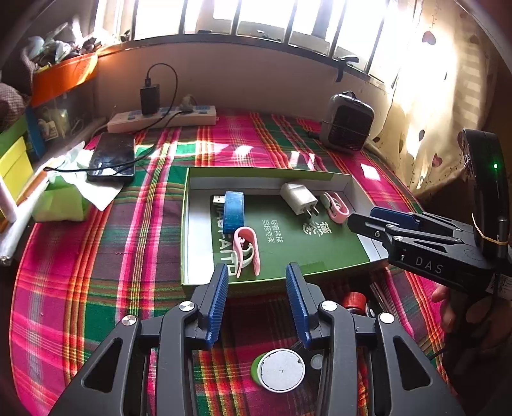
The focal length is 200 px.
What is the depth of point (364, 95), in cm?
48.0
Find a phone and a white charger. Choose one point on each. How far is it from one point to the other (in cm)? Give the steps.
Phone: at (116, 148), depth ≈ 25.8 cm
White charger: at (297, 195), depth ≈ 24.1 cm
Gap across the image ≈ 30.2 cm
Depth gap = 25.8 - 24.1 = 1.7 cm
Total distance = √(gap across the image² + depth gap²) = √(30.2² + 1.7²) = 30.2 cm
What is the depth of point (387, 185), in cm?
37.2
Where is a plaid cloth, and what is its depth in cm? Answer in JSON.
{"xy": [105, 268], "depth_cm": 15.4}
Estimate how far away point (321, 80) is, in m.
0.448
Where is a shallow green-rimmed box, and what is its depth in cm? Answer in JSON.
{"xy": [258, 184], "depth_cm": 25.6}
